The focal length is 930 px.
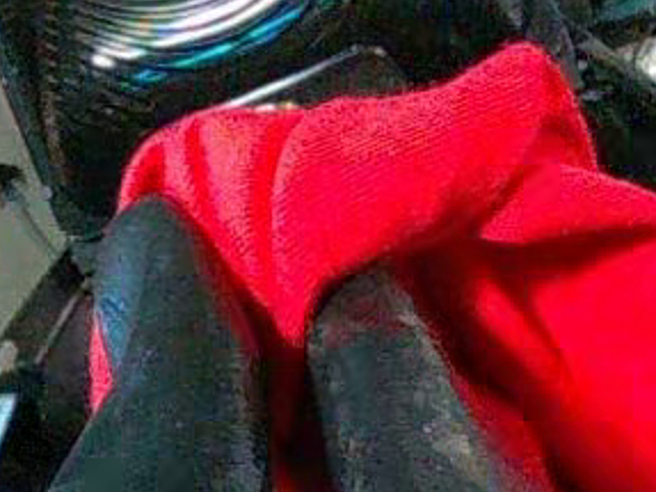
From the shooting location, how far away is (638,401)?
10.5cm

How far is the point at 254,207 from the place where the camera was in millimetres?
84

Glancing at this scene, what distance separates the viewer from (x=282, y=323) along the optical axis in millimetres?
79

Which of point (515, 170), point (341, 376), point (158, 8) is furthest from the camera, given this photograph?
point (158, 8)

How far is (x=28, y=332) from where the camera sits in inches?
30.15

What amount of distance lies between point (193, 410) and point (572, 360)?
5.4cm

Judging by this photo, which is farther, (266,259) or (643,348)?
(643,348)

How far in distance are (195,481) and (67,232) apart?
847 mm

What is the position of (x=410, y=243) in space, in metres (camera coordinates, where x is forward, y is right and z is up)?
(0.087, 0.007, 0.000)

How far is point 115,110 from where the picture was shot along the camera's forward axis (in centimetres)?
81.4

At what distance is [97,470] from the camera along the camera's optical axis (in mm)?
62

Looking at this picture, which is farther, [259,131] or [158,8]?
[158,8]

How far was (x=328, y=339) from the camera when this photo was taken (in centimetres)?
7.6

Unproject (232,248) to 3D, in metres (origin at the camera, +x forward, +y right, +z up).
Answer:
(0.083, -0.009, 0.000)

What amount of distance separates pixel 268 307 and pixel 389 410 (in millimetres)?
16

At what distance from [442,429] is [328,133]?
0.033 metres

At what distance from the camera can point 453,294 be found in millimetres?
101

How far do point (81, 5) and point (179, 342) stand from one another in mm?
788

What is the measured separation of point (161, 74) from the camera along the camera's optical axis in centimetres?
79.8

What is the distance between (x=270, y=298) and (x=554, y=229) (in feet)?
0.113

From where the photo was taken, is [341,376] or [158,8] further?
[158,8]

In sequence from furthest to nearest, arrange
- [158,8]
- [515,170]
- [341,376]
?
[158,8] → [515,170] → [341,376]

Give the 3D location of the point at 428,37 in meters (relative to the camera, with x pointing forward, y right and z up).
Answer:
(0.771, 0.080, 0.170)
